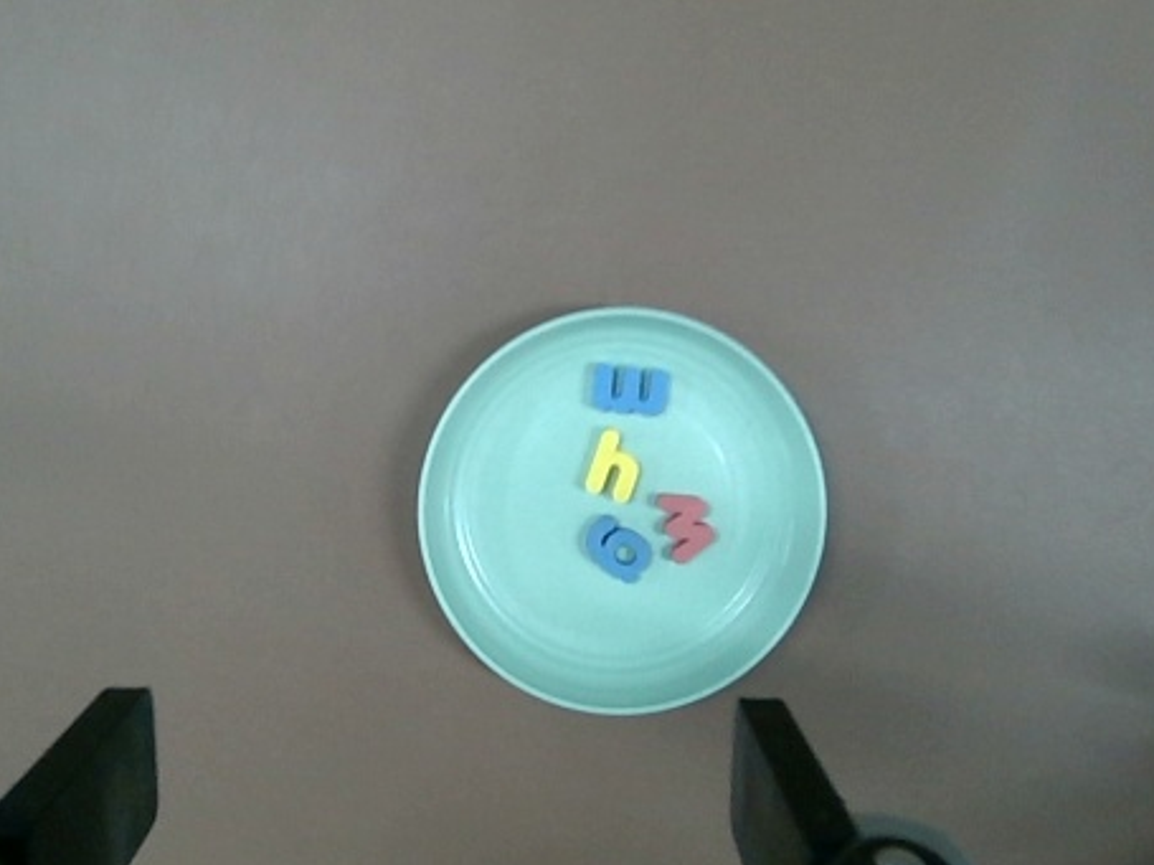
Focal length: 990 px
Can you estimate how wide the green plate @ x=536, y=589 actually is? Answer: Looks like 0.199 metres.
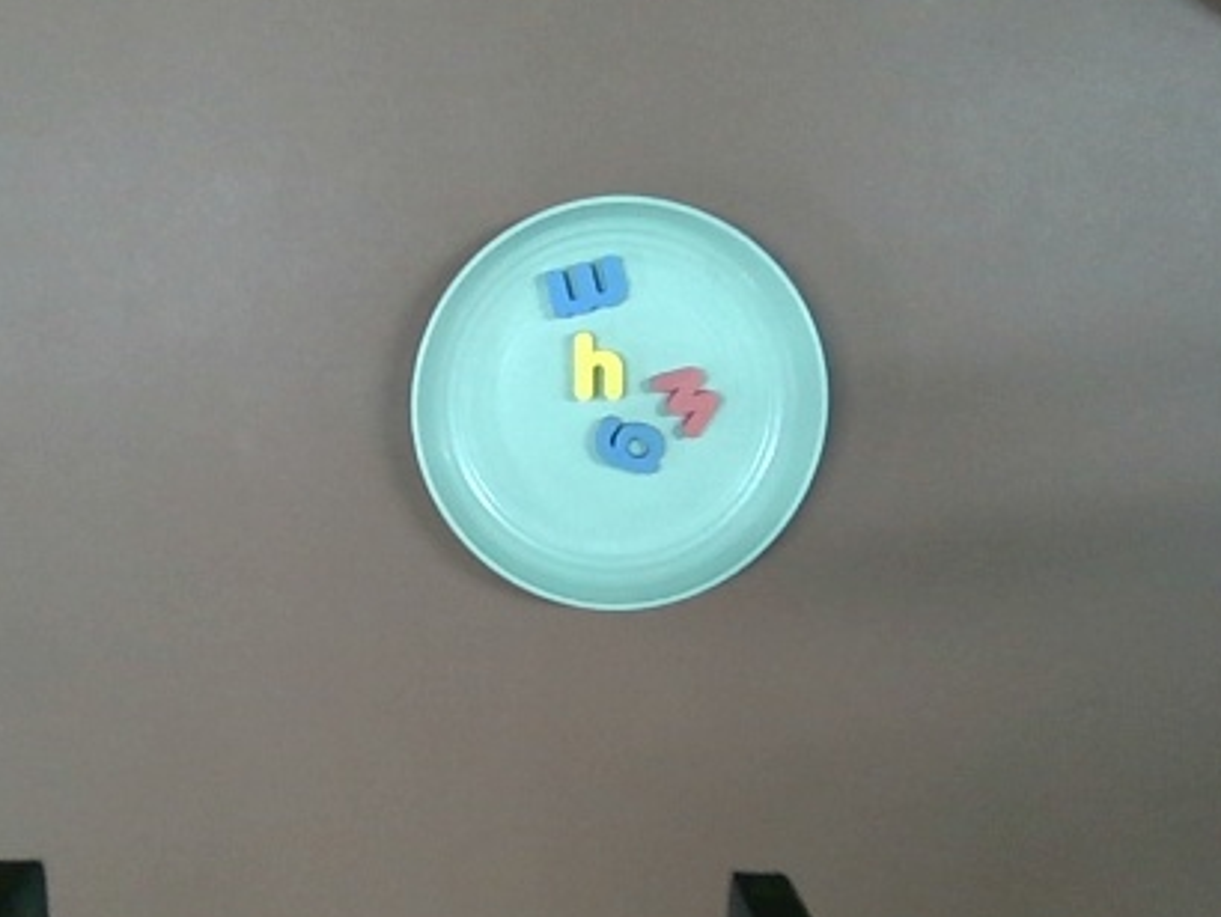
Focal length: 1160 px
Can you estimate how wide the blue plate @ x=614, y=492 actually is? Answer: Looks like 0.199 metres.
